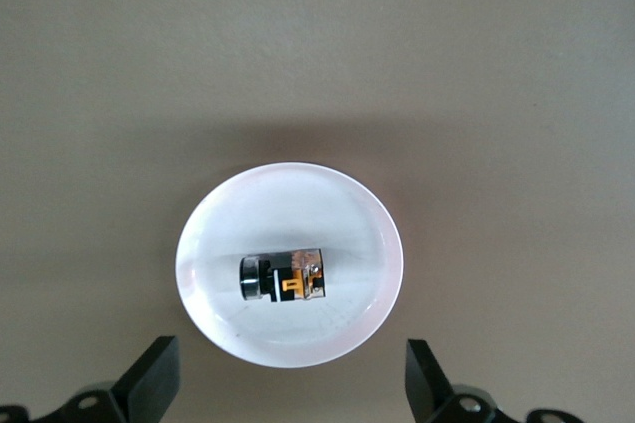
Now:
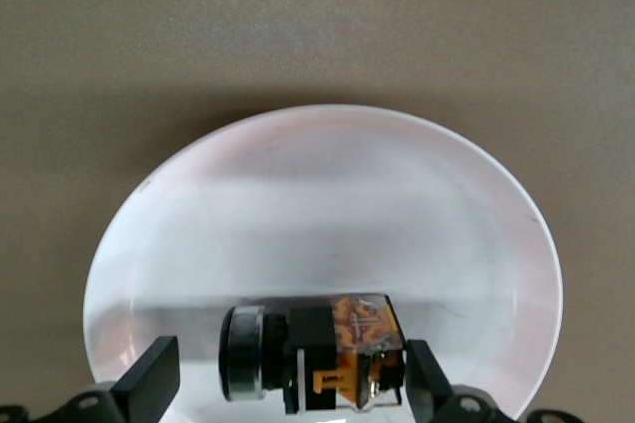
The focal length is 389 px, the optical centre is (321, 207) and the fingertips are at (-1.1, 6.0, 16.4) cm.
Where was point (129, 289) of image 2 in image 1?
[194, 252]
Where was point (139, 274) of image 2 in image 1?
[199, 244]
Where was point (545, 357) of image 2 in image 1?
[399, 276]
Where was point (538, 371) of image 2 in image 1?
[397, 282]
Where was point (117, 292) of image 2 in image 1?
[189, 254]
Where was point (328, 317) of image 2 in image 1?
[289, 258]
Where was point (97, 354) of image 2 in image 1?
[182, 283]
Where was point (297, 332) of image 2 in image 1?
[274, 264]
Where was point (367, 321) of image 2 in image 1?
[308, 259]
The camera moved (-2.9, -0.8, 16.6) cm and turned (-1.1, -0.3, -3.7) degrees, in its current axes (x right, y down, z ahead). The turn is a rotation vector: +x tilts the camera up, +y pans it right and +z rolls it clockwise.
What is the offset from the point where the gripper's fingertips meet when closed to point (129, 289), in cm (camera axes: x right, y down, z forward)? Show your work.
In image 1: (194, 252)
Lens distortion: small
Without the rotation = (194, 252) rotated by (1.1, 0.3, 3.7) degrees = (194, 236)
Parallax in x = 194 - 129 = 65 px
Pixels from centre = 194 - 321 = -127 px
Depth = (focal length * move right - pixels from centre * move ahead) / parallax = (389 * (-2.9) - (-127) * 16.6) / 65 = (-1128.1 - (-2108.2)) / 65 = 980.1 / 65 = 15.1 cm
Right of the camera = (x - centre x) * depth / focal length = (129 - 321) * 15.1 / 389 = -7.5 cm
Down from the camera = (y - centre y) * depth / focal length = (289 - 207) * 15.1 / 389 = 3.2 cm
From the fingertips = (right, down, depth) - fingertips = (-7.5, 3.2, 15.1) - (-1.1, 6.0, 16.4) = (-6.4, -2.8, -1.3) cm
Would closing now pinch that exact spot? no
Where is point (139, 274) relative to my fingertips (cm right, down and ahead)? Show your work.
In image 1: (199, 244)
Lens distortion: small
Without the rotation = (199, 244) rotated by (1.1, 0.3, 3.7) degrees = (200, 229)
Parallax in x = 200 - 139 = 61 px
Pixels from centre = 200 - 321 = -121 px
Depth = (focal length * move right - pixels from centre * move ahead) / parallax = (389 * (-2.9) - (-121) * 16.6) / 61 = (-1128.1 - (-2008.6)) / 61 = 880.5 / 61 = 14.4 cm
Right of the camera = (x - centre x) * depth / focal length = (139 - 321) * 14.4 / 389 = -6.7 cm
Down from the camera = (y - centre y) * depth / focal length = (274 - 207) * 14.4 / 389 = 2.5 cm
From the fingertips = (right, down, depth) - fingertips = (-6.7, 2.5, 14.4) - (-1.1, 6.0, 16.4) = (-5.6, -3.5, -2.0) cm
Would closing now pinch that exact spot? no
